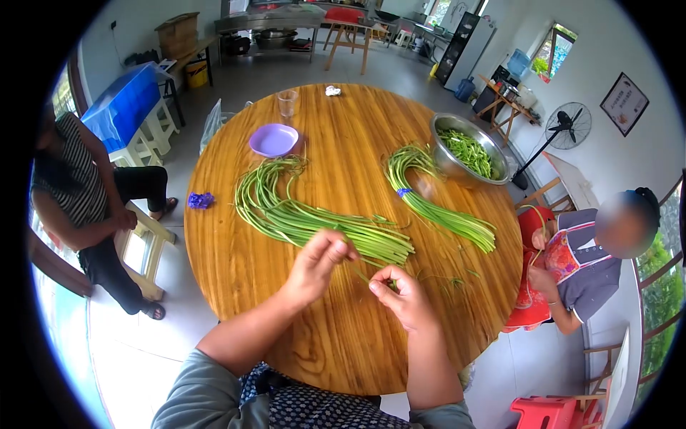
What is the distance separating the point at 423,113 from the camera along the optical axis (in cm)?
89.8

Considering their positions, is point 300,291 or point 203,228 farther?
point 203,228

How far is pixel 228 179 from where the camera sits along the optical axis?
48.0 centimetres

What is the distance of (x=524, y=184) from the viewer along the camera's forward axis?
9.822ft

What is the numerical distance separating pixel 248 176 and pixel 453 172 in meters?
0.586

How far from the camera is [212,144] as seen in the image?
51.9 centimetres

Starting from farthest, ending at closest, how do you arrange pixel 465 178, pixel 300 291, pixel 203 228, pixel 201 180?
pixel 465 178 > pixel 201 180 > pixel 203 228 > pixel 300 291

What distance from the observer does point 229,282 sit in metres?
0.365

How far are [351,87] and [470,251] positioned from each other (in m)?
0.818

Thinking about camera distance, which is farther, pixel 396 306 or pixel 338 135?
pixel 338 135

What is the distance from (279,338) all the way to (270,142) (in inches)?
19.96

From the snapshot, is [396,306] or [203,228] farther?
[203,228]

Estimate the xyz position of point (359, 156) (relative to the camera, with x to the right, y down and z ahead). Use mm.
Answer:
(-12, -180, 620)

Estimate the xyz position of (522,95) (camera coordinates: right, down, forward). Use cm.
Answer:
(226.6, -174.5, 213.7)

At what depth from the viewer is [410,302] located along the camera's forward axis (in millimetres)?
318

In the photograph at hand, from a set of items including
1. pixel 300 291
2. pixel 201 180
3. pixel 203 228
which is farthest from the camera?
pixel 201 180

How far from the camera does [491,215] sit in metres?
0.665

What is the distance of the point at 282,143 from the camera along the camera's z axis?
1.867ft

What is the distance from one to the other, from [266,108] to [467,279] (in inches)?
32.60

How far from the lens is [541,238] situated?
1.826ft

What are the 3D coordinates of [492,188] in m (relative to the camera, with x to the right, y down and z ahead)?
(0.495, -0.116, 0.734)

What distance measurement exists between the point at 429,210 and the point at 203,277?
55.7 centimetres

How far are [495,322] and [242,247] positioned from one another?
637mm
